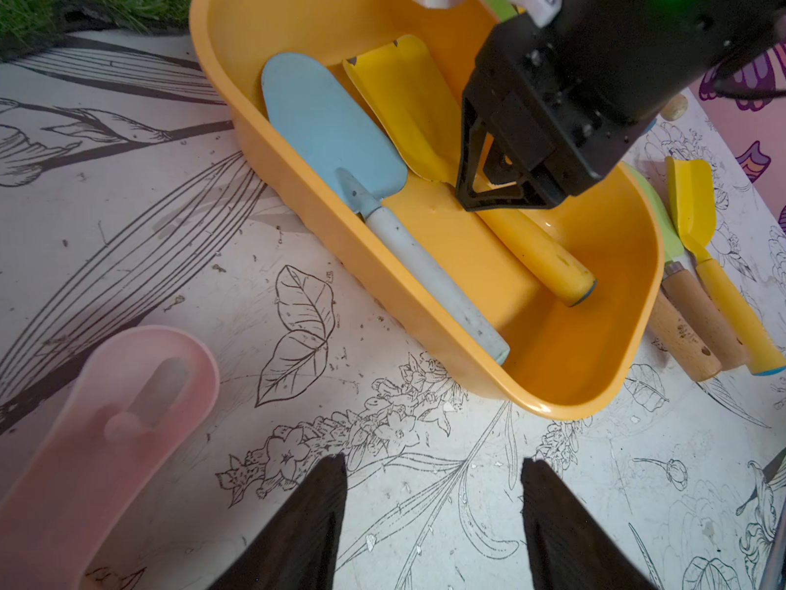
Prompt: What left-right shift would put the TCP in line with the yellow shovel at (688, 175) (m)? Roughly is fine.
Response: Right 0.25 m.

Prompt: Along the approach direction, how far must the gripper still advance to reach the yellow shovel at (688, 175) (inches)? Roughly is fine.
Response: Roughly 11 in.

